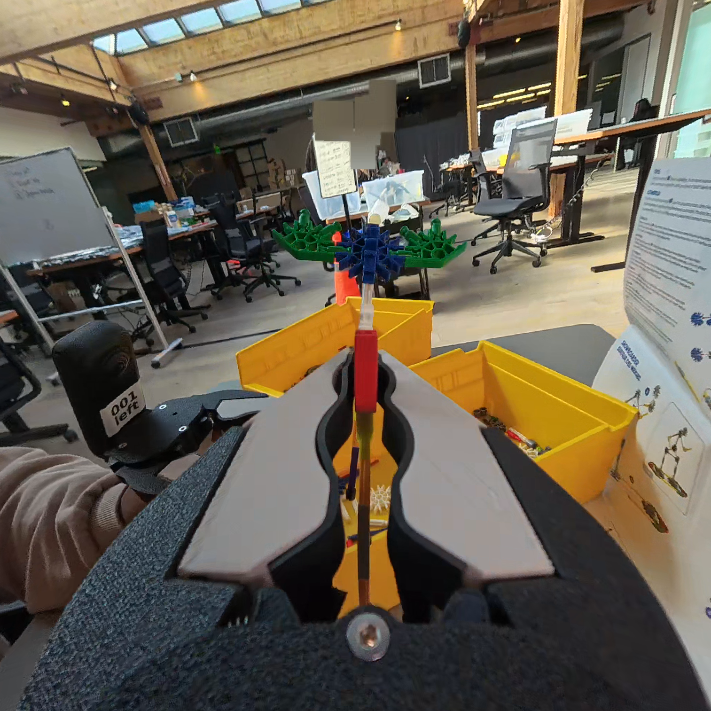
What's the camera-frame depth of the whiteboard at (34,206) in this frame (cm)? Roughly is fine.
The whiteboard at (34,206) sits about 280 centimetres away.

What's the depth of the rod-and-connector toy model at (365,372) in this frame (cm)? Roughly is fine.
The rod-and-connector toy model at (365,372) sits about 12 centimetres away.

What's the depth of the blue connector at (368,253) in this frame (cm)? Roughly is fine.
The blue connector at (368,253) sits about 15 centimetres away.

